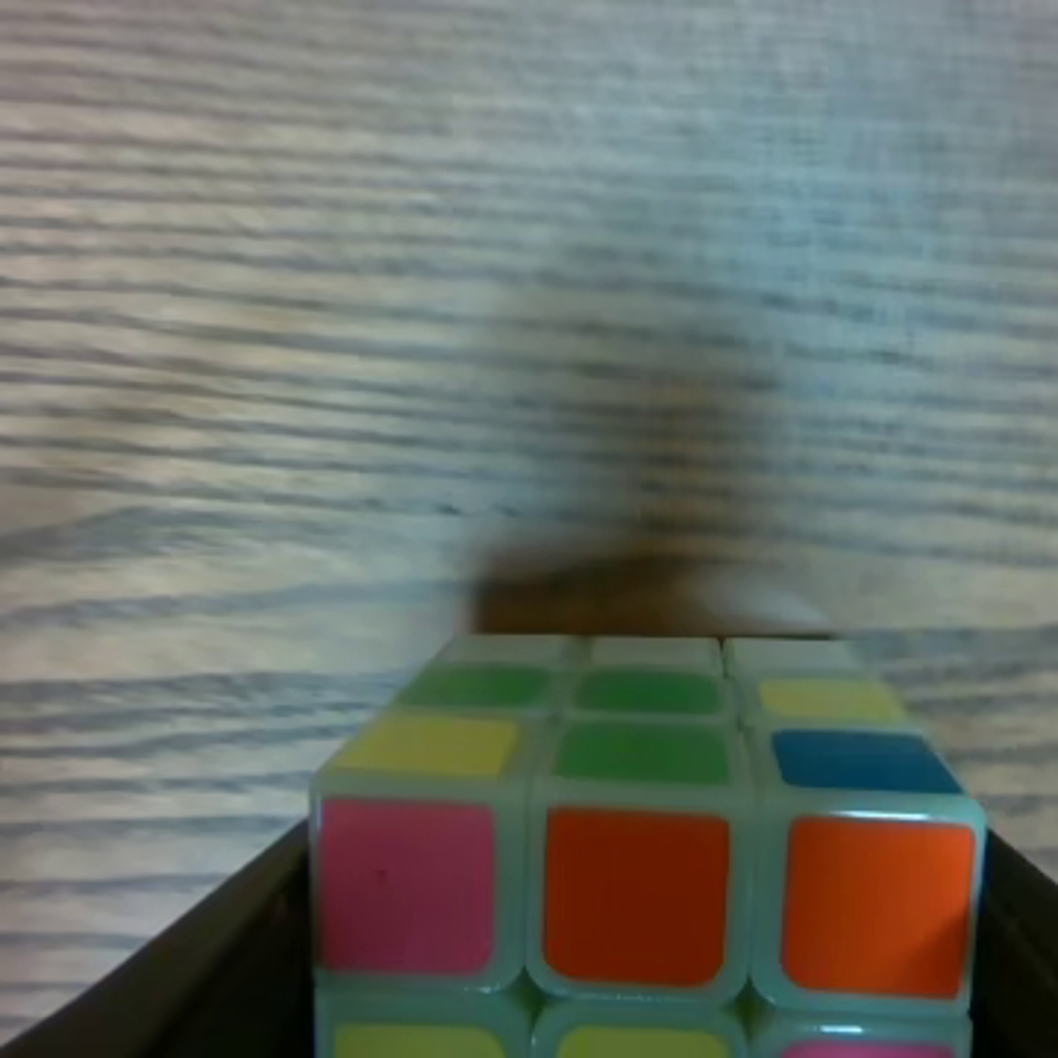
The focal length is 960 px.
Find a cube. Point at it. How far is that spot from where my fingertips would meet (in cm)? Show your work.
Where the fingertips would meet: at (629, 875), depth ≈ 9.5 cm
Cube: at (645, 780), depth ≈ 7.9 cm
Ahead = object depth − fingertip depth = 7.9 − 9.5 = -1.6 cm
Right of the fingertips ≈ 0.1 cm
Down from the fingertips ≈ -1.4 cm
Total distance = √(ahead² + right² + down²) = √((-1.6)² + 0.1² + (-1.4)²) = 2.1 cm
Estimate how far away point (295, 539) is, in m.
0.14
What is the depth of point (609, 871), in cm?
7.7
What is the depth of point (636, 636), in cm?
13.8
